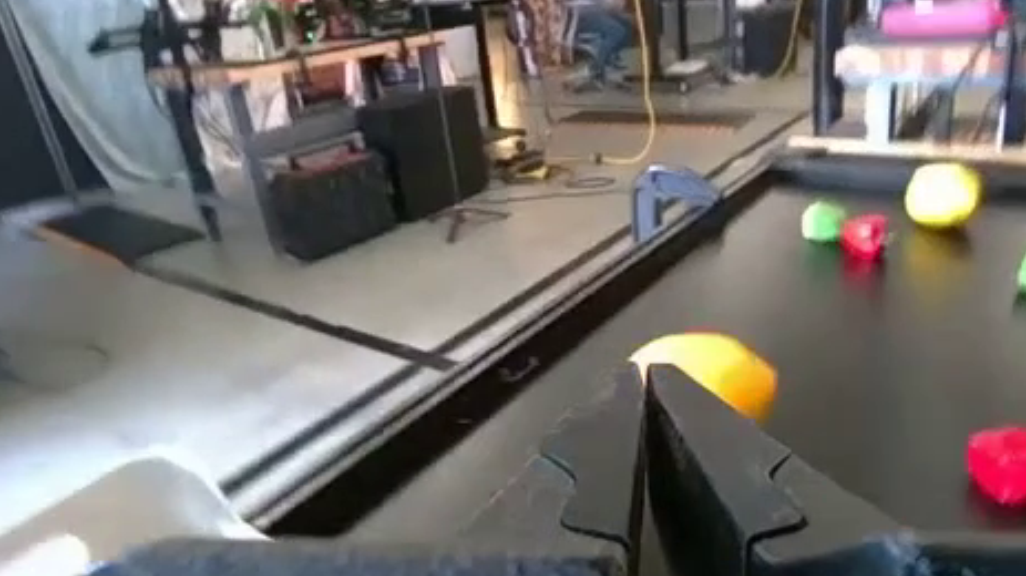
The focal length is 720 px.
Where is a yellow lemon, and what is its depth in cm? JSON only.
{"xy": [708, 355], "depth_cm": 35.4}
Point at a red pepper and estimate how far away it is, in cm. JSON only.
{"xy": [867, 227], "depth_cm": 56.6}
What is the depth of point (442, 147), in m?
3.582
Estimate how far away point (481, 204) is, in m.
3.675
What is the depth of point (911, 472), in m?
0.335
